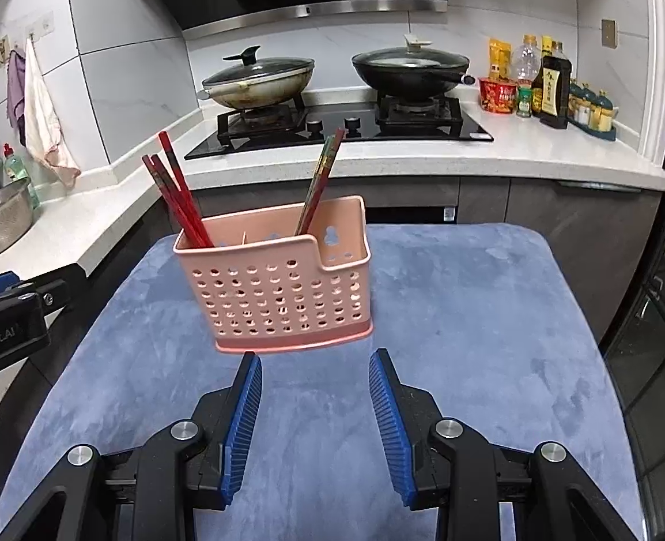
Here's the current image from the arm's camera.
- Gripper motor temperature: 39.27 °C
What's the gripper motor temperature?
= 39.27 °C
- the depth at the spot at pixel (x=85, y=229)? (in cm) No need to be exact.
= 59
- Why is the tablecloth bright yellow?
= It's not yellow; it's blue-grey.
- Can you estimate how far the cloth at (x=429, y=348) is from the spot at pixel (x=599, y=116)? (in cm) No need to be exact.
= 97
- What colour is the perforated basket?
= The perforated basket is pink.
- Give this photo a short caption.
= Gripper facing a chopstick holder in a kitchen
